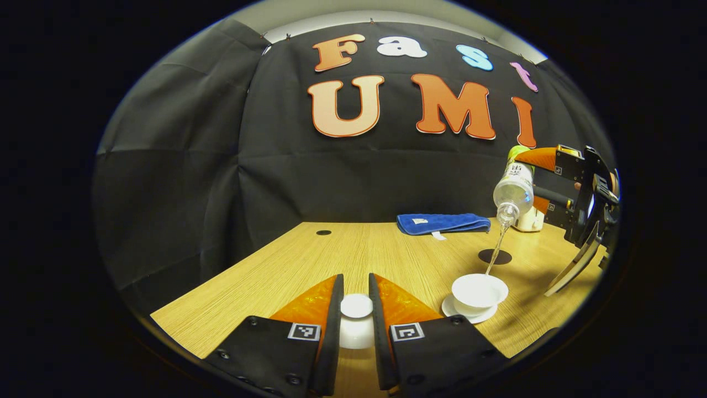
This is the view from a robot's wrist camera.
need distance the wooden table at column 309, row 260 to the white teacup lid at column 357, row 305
Looks like 331 mm.

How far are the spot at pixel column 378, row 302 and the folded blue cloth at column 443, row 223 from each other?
It's about 586 mm.

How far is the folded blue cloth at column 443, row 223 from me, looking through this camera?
I'd say 590 mm.

